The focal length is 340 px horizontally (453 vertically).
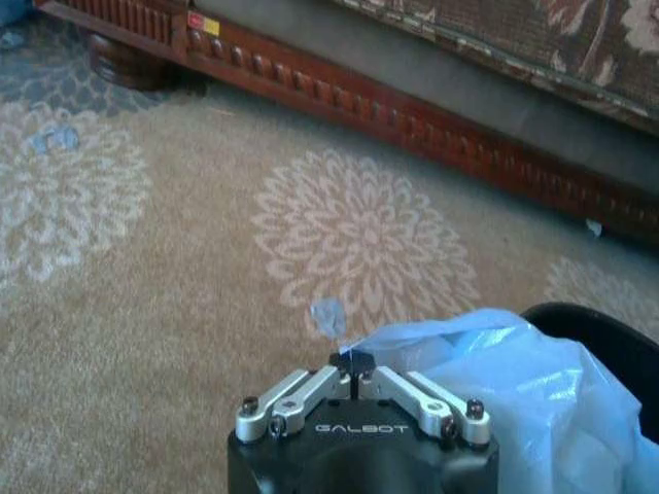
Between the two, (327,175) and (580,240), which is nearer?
(327,175)

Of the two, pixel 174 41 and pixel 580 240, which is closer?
pixel 174 41

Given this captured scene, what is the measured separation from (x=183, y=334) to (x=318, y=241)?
0.255 meters

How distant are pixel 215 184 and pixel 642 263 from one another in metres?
1.144

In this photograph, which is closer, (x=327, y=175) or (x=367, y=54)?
(x=367, y=54)

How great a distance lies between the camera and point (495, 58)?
0.553m

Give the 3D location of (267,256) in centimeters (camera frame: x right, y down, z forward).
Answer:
(-10.8, 0.7, 54.0)

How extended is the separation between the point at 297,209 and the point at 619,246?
3.136 ft

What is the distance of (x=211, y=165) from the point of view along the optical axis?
2.056 ft

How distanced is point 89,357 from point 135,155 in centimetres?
30.6

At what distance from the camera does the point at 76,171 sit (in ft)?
1.705

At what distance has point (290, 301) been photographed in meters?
0.503

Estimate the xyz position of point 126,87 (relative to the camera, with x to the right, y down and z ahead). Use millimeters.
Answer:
(-430, -251, 686)

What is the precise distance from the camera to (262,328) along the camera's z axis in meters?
0.461

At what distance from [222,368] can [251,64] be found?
439 millimetres

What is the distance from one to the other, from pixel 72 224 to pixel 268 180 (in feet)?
1.024

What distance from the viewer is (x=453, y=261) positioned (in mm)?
680

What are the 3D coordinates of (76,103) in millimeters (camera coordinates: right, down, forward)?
(-475, -203, 612)

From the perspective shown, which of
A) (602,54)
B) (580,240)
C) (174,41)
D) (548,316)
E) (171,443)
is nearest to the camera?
(548,316)

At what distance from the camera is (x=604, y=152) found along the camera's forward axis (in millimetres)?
728

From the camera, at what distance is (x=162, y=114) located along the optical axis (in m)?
0.670

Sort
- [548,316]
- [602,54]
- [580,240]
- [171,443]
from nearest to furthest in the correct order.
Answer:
[548,316]
[171,443]
[602,54]
[580,240]

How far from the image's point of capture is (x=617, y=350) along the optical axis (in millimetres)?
228
